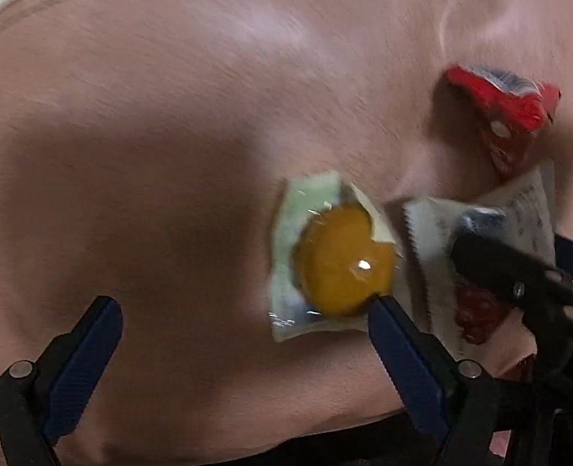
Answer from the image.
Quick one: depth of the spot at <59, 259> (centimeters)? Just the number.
11.8
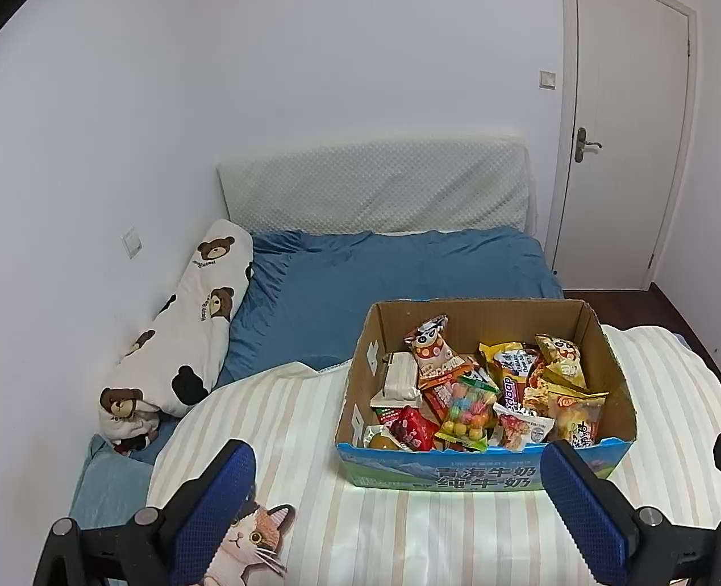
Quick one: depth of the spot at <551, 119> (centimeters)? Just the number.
135.9
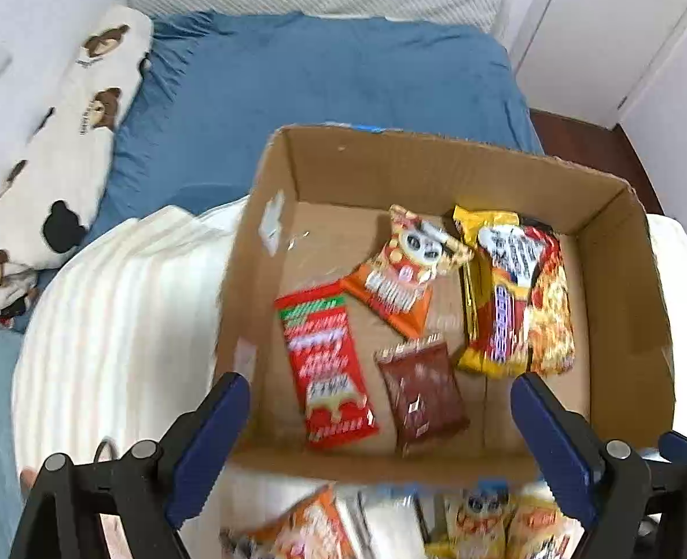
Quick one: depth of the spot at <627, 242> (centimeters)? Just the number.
25.0
